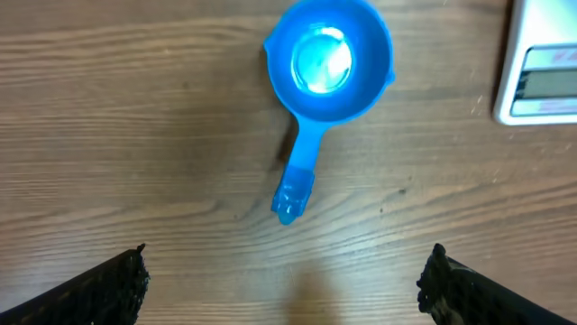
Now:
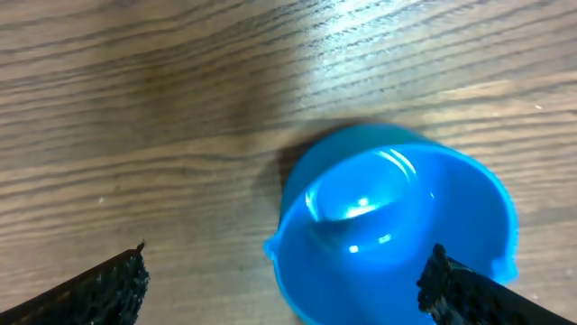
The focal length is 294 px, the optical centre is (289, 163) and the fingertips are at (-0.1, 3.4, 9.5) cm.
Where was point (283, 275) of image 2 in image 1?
[272, 69]
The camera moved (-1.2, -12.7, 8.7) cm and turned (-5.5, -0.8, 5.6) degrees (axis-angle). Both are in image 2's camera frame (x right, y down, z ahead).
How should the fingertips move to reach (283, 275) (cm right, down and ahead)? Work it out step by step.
In image 1: (272, 69)
Lens distortion: small
With the camera's turn undone = (272, 69) rotated by (5.5, 0.8, -5.6) degrees = (265, 39)
Shift in y = 39 - 275 = -236 px
Pixels from centre = 39 - 163 = -124 px
Depth = (focal length * move down - pixels from centre * move ahead) / shift = (294 * (-12.7) - (-124) * 8.7) / (-236) = (-3733.8 - (-1078.8)) / (-236) = -2655 / (-236) = 11.2 cm
Right of the camera = (x - centre x) * depth / focal length = (283 - 289) * 11.2 / 294 = -0.2 cm
Down from the camera = (y - centre y) * depth / focal length = (275 - 163) * 11.2 / 294 = 4.3 cm
From the fingertips = (right, down, depth) - fingertips = (-0.2, 4.3, 11.2) - (-0.1, 3.4, 9.5) = (-0.1, 0.9, 1.7) cm
Is that point where the fingertips would close? maybe
